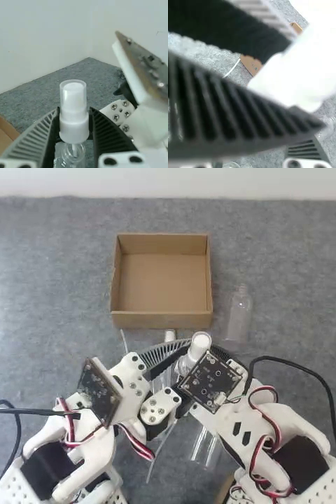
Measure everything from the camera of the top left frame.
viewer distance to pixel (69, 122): 11.7 centimetres
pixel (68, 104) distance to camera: 11.5 centimetres
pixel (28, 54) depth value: 56.0 centimetres
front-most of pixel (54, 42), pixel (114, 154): pixel (114, 154)
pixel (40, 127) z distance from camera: 10.0 centimetres
